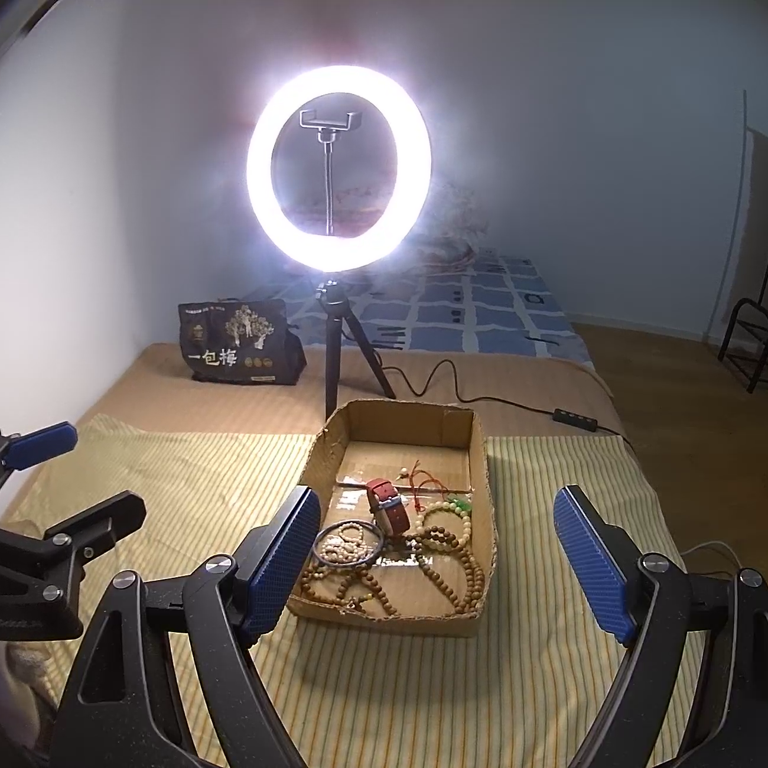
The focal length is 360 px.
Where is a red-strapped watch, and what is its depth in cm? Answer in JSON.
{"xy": [386, 505], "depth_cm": 31.4}
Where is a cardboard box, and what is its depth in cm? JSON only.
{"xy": [367, 441], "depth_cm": 46.0}
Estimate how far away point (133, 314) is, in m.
0.595
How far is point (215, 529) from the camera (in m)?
0.328
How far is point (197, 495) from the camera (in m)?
0.367
